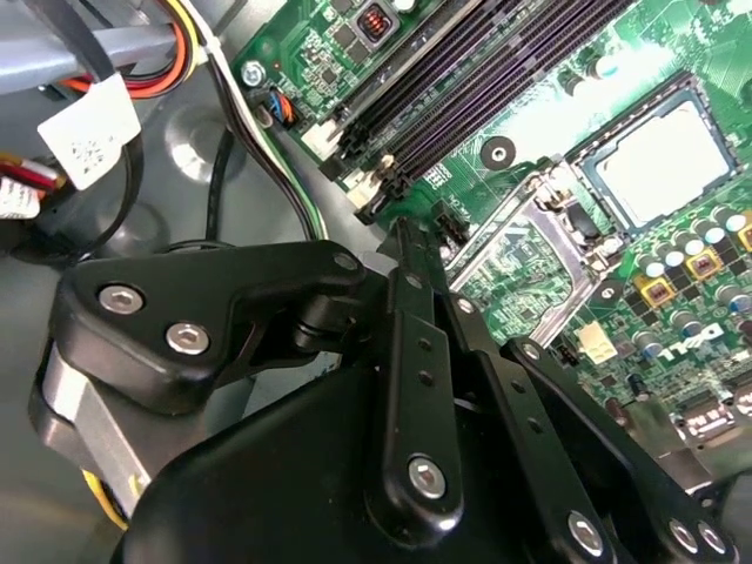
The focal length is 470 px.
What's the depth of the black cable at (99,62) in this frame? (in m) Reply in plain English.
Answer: The black cable at (99,62) is at a depth of 0.089 meters.
